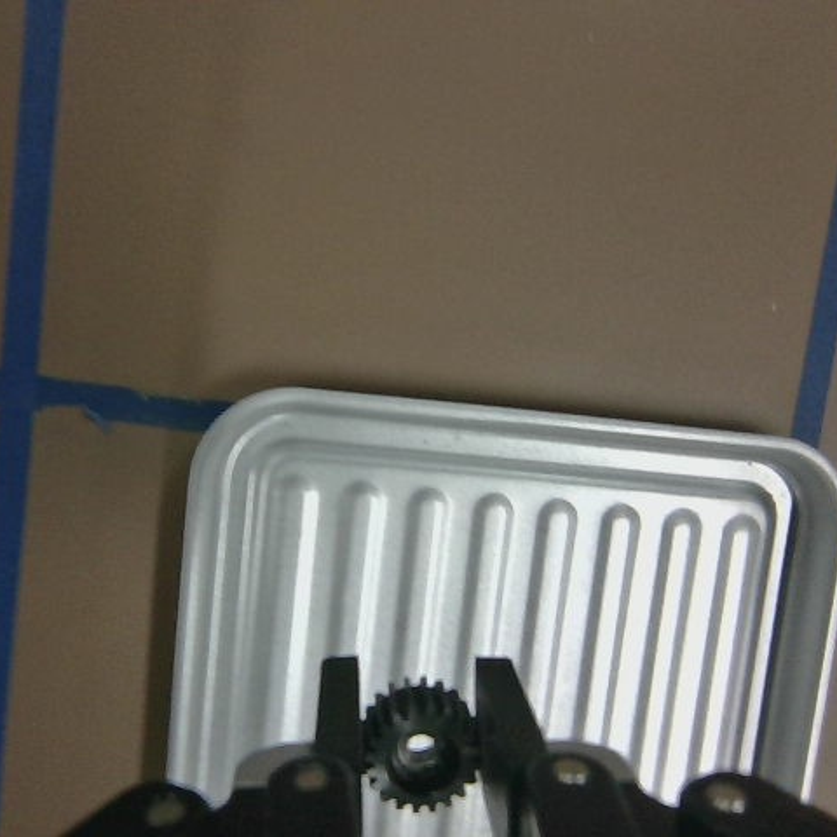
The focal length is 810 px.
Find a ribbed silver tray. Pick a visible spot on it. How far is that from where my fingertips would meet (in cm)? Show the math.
Where the fingertips would meet: pixel (417, 710), depth ≈ 16.0 cm
Ribbed silver tray: pixel (527, 523), depth ≈ 24.2 cm
Ahead = object depth - fingertip depth = 24.2 - 16.0 = 8.2 cm
Right of the fingertips ≈ 3.9 cm
Down from the fingertips ≈ -2.6 cm
Straight-line distance = √(ahead² + right² + down²) = √(8.2² + 3.9² + (-2.6)²) = 9.4 cm
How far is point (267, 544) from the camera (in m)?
0.234
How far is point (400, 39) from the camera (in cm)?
22.4
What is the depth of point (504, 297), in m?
0.236
